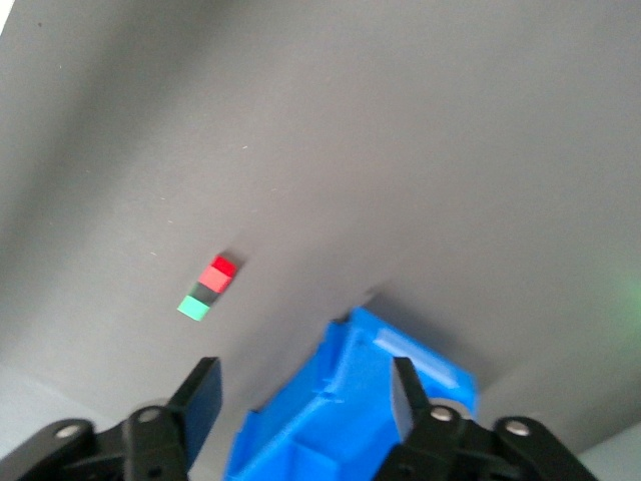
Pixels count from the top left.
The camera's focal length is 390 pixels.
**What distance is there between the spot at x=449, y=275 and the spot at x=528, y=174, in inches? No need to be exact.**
~7 in.

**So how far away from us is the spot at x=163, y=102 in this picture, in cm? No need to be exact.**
~50 cm.

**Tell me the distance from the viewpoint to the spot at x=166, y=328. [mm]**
~661 mm.

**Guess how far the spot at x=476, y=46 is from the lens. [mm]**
~462 mm.

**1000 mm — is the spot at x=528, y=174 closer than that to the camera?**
Yes.

